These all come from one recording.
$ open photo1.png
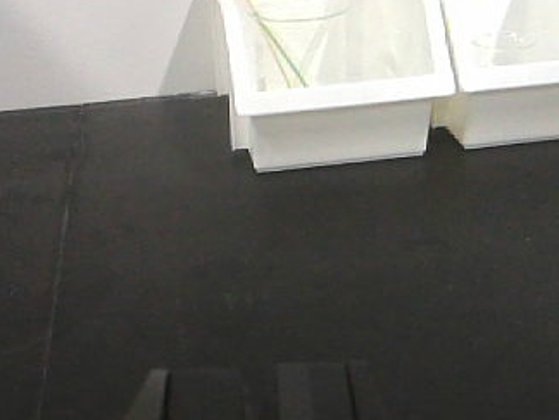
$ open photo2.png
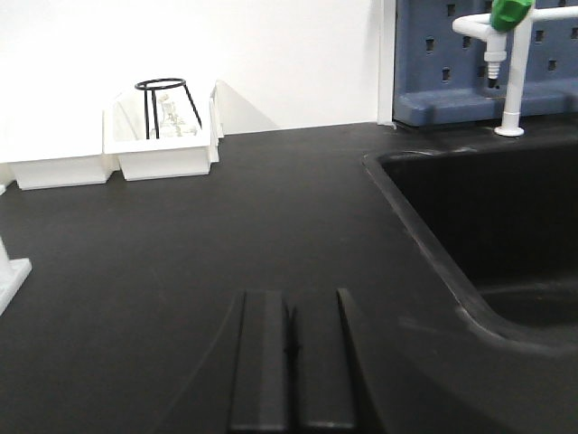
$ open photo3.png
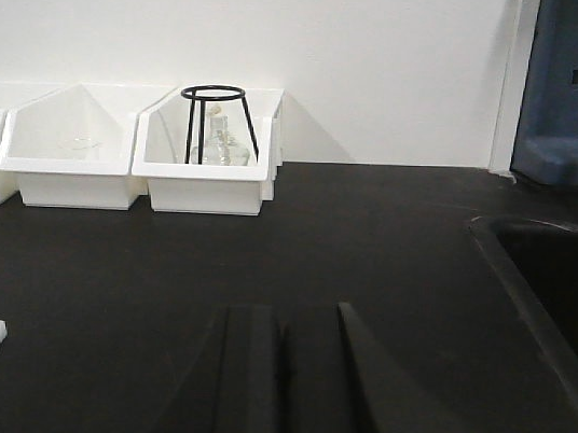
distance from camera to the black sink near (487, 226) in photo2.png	77.6 cm
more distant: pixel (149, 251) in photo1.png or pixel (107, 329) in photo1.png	pixel (149, 251) in photo1.png
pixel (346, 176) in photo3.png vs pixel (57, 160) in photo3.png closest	pixel (57, 160) in photo3.png
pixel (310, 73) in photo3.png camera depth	78.1 cm
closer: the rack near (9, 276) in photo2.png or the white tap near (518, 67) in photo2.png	the rack
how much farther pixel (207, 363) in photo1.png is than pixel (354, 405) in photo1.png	32.2 cm
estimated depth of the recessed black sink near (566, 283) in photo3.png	64.3 cm
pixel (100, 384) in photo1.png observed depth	41.3 cm
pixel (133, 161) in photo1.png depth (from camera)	66.3 cm
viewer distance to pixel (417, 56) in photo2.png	83.9 cm
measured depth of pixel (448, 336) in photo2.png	35.4 cm
